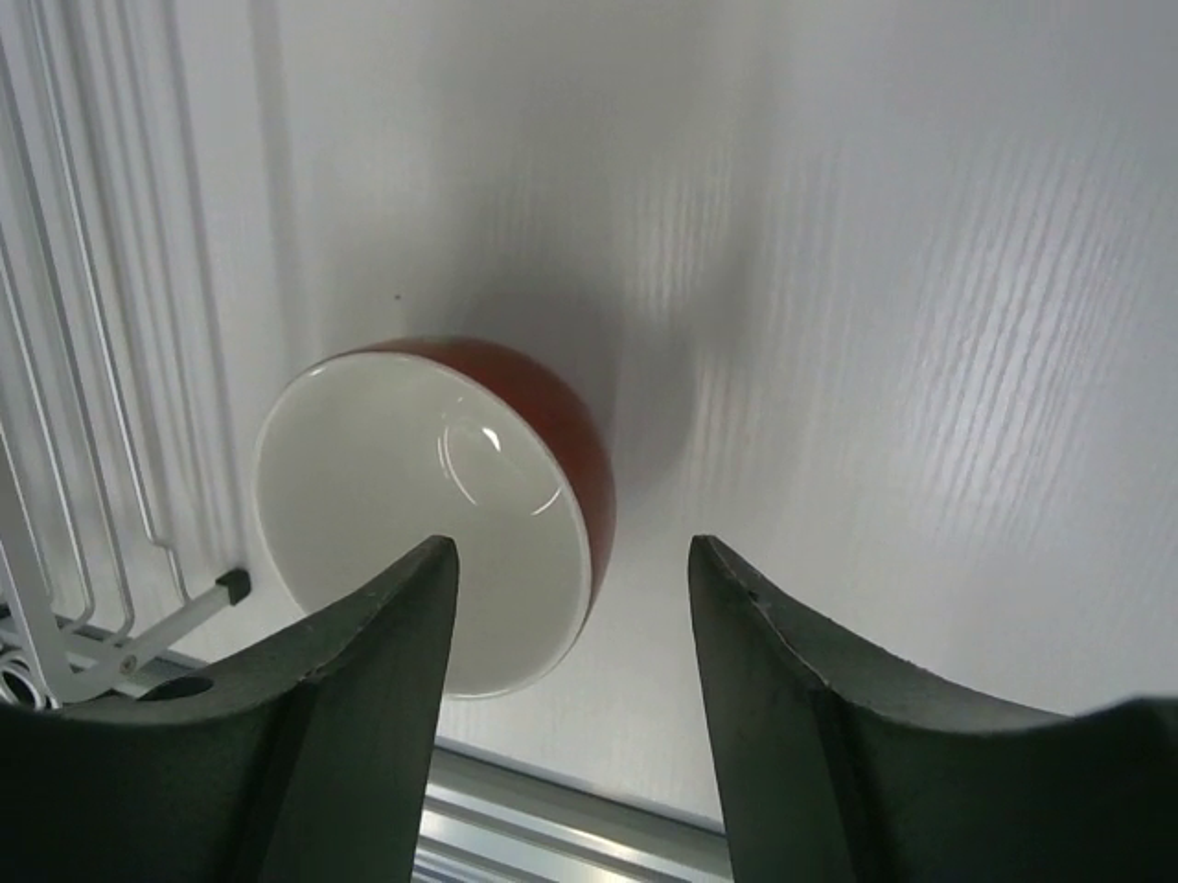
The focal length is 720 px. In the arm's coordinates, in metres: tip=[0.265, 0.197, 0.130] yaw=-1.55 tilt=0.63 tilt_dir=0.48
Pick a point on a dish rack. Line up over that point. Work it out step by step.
Dish rack: at (116, 468)
Where the gripper would land: (676, 407)
Error right in the image ≈ -0.274 m
Error up in the image ≈ -0.054 m
Image right, in the arm's axes = (cos(yaw), sin(yaw)) = (cos(-1.55), sin(-1.55)) = (0.021, -1.000)
Image up, in the arm's axes = (-sin(yaw), cos(yaw)) = (1.000, 0.021)
Move = error right × image right + error up × image up = -0.274 × (0.021, -1.000) + (-0.054) × (1.000, 0.021) = (-0.060, 0.273) m
Target = tip + move = (0.265, 0.197) + (-0.060, 0.273) = (0.205, 0.470) m
Length of the move = √((-0.060)² + 0.273²) = 0.280 m
Lined up before the move (within 0.02 m)? 0.280 ≥ 0.02, so no
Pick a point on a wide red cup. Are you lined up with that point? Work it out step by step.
Wide red cup: at (398, 442)
Where the gripper would land: (676, 407)
Error right in the image ≈ -0.093 m
Error up in the image ≈ -0.013 m
Image right, in the arm's axes = (cos(yaw), sin(yaw)) = (cos(-1.55), sin(-1.55)) = (0.021, -1.000)
Image up, in the arm's axes = (-sin(yaw), cos(yaw)) = (1.000, 0.021)
Move = error right × image right + error up × image up = -0.093 × (0.021, -1.000) + (-0.013) × (1.000, 0.021) = (-0.015, 0.093) m
Target = tip + move = (0.265, 0.197) + (-0.015, 0.093) = (0.250, 0.290) m
Length of the move = √((-0.015)² + 0.093²) = 0.094 m
Lined up (within 0.02 m)? 0.094 ≥ 0.02, so no
